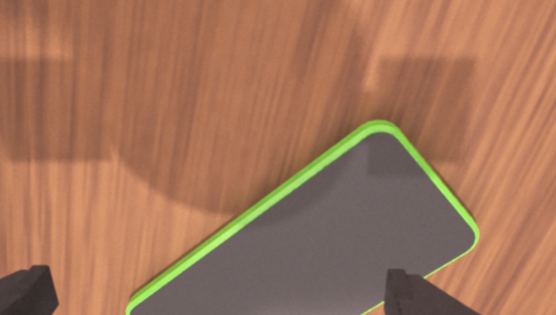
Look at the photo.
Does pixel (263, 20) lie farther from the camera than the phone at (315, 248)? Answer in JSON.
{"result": false}

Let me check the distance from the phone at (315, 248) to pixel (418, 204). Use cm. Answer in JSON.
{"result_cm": 5}

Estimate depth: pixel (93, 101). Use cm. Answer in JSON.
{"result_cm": 17}

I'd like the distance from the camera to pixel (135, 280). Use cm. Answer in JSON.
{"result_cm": 21}

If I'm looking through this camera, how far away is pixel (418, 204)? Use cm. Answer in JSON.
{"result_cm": 18}

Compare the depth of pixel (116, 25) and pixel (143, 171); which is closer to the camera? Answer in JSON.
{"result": "pixel (116, 25)"}

